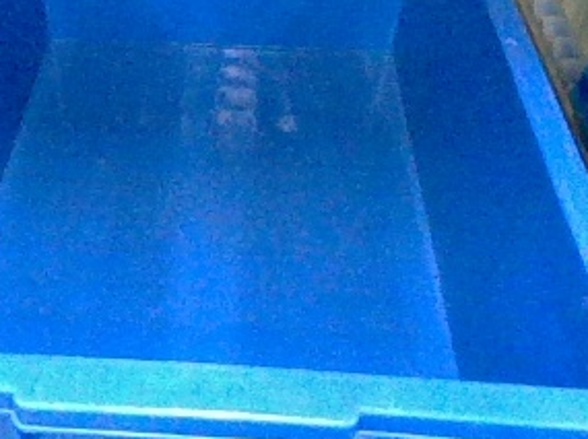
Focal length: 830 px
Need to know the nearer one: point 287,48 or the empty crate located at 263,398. Closer: the empty crate located at 263,398
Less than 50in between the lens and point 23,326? yes
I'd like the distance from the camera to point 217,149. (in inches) Looks like 25.4in.
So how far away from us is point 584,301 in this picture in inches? About 13.9in from the camera.
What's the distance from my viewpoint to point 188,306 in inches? 20.9in, roughly.
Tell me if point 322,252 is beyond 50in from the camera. no
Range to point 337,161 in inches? It's about 25.4in away.
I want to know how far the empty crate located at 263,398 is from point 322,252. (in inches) roughly 11.5in
